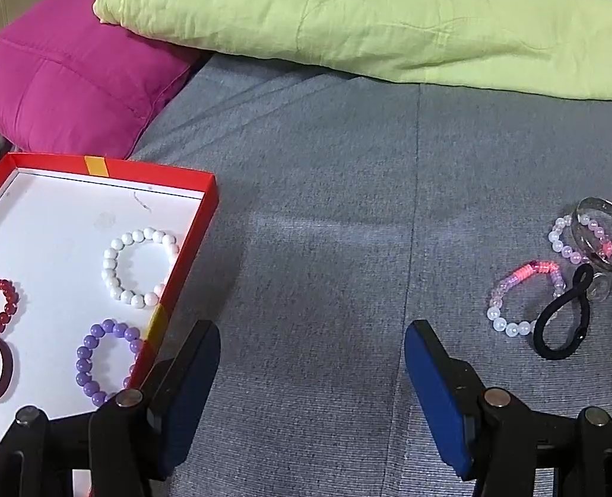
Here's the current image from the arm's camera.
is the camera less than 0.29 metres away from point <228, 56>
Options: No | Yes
No
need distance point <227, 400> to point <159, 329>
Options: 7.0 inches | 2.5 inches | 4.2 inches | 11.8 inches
2.5 inches
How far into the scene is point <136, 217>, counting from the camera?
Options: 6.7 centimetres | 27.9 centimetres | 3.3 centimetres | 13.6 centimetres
27.9 centimetres
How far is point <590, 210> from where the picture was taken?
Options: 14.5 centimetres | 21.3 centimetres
21.3 centimetres
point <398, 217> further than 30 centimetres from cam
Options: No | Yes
No
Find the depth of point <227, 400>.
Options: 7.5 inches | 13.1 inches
7.5 inches
